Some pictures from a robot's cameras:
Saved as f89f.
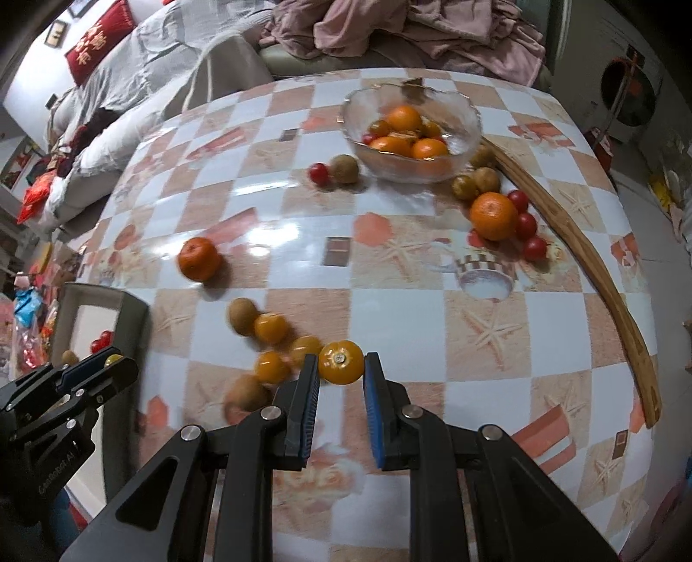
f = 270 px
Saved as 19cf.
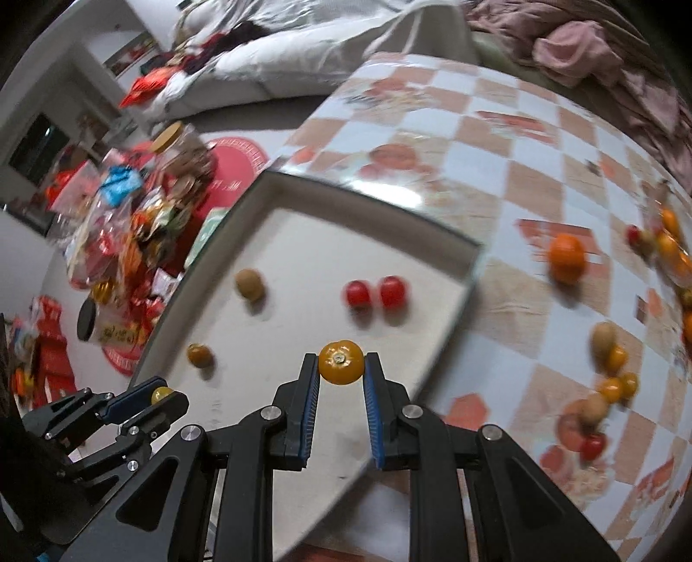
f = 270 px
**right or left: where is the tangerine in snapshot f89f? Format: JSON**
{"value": "right"}

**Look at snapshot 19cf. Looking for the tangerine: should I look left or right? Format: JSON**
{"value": "right"}

